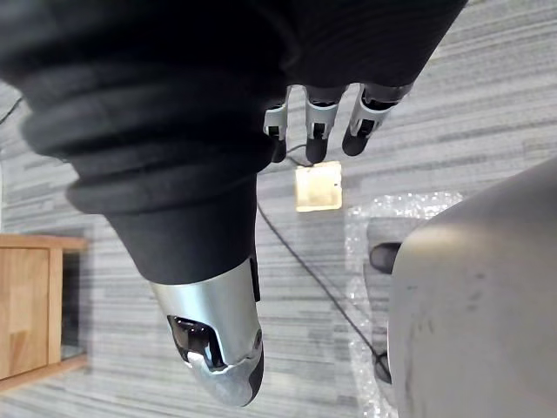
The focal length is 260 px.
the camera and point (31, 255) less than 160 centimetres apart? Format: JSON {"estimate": true}
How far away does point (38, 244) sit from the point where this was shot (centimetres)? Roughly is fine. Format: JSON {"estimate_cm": 81}
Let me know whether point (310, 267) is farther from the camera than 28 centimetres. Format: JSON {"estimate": true}
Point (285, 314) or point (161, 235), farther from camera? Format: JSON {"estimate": "point (285, 314)"}
